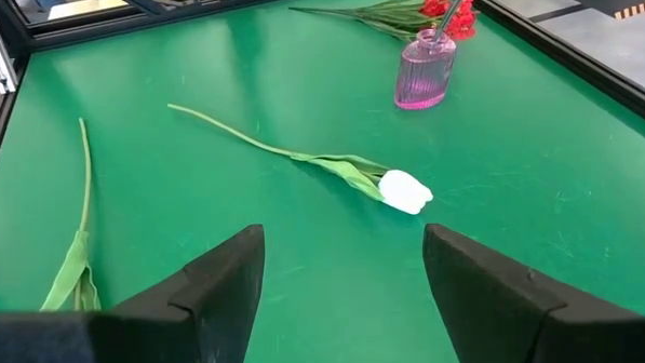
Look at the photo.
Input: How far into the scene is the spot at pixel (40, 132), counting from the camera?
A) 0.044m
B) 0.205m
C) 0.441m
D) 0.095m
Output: C
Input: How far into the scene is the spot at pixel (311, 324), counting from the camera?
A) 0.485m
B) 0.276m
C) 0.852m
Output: B
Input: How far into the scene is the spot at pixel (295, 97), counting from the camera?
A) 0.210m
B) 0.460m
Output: B
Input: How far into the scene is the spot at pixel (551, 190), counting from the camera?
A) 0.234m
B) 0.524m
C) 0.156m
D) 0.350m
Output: D
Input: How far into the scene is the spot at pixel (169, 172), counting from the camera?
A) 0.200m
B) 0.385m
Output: B
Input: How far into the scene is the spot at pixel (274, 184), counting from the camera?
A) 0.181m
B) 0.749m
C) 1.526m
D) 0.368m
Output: D
